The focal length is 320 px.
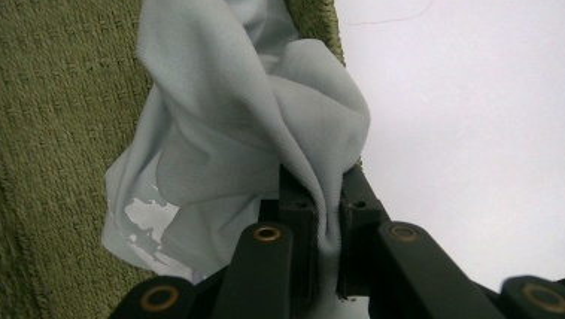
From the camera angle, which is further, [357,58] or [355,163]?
[357,58]

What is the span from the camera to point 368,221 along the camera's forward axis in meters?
0.080

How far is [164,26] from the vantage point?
0.320 feet

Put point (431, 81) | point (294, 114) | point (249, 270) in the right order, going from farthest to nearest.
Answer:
point (431, 81)
point (294, 114)
point (249, 270)

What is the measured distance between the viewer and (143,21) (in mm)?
100

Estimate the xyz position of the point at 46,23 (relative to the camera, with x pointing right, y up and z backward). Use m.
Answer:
(-0.180, 0.105, -0.248)

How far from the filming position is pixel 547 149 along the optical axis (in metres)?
0.326

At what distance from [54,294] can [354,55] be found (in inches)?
12.80

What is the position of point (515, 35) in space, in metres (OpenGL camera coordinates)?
(0.224, 0.120, -0.310)

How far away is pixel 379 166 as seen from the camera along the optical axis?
302 mm

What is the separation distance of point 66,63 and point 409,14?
0.292 metres

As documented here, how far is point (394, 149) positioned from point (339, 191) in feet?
0.751

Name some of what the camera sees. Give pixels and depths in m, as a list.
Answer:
- tabletop [489,119]: 0.314 m

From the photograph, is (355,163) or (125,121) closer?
(355,163)

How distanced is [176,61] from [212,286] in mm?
68

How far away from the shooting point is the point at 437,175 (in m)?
0.311

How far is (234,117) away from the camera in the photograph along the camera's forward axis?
9.9 cm

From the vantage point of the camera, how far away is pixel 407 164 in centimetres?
30.6
